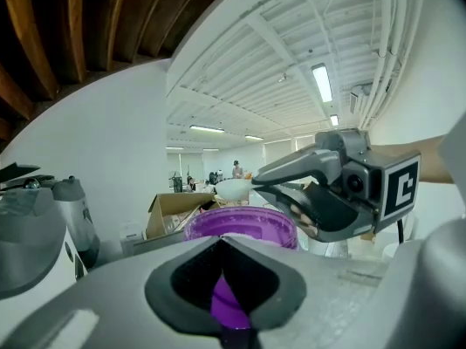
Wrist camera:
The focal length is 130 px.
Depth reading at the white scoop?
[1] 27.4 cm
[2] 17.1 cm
[2] 17.1 cm
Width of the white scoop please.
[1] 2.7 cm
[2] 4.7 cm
[2] 4.7 cm
